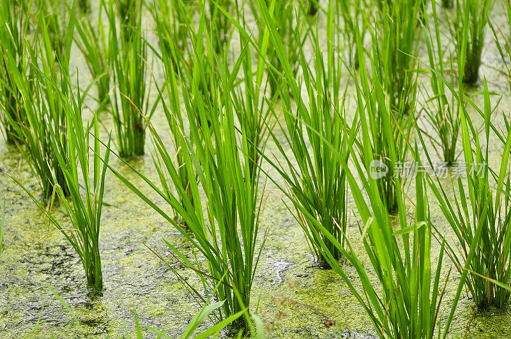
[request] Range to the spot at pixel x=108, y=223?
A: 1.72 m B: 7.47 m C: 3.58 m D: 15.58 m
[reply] A
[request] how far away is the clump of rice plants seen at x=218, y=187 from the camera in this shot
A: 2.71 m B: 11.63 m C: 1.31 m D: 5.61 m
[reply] C
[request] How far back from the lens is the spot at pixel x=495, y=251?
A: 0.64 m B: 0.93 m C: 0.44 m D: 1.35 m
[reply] D
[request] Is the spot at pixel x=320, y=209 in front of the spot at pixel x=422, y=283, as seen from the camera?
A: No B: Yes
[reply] A
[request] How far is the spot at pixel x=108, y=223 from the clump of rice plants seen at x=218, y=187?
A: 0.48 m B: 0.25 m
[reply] A
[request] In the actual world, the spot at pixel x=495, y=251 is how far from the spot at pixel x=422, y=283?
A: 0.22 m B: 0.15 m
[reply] A
